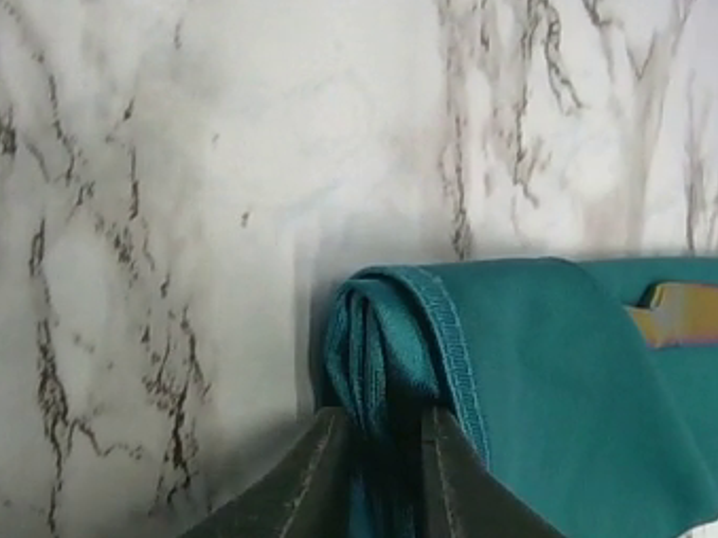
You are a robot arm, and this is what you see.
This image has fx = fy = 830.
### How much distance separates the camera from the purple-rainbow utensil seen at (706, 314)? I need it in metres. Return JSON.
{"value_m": 0.253}

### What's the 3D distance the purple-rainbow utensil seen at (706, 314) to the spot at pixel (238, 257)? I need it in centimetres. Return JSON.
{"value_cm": 17.0}

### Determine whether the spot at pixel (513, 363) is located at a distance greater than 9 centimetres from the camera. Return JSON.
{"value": true}

